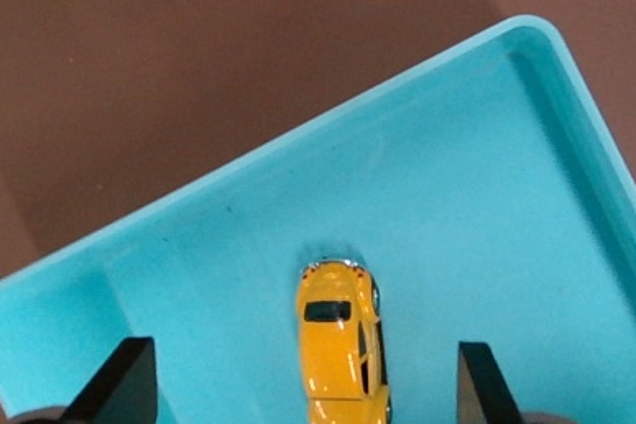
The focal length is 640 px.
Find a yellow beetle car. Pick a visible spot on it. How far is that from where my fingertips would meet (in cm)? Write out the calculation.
Where the fingertips would meet: pixel (310, 365), depth ≈ 16.4 cm
Yellow beetle car: pixel (339, 299), depth ≈ 34.4 cm
Ahead = object depth - fingertip depth = 34.4 - 16.4 = 18.0 cm
Right of the fingertips ≈ 0.4 cm
Down from the fingertips ≈ 3.0 cm
Distance = √(ahead² + right² + down²) = √(18.0² + 0.4² + 3.0²) = 18.3 cm
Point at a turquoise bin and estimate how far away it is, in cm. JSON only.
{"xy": [474, 179], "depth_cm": 34.9}
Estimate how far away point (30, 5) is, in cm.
40.4
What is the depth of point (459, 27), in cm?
34.2
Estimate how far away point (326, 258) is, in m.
0.37
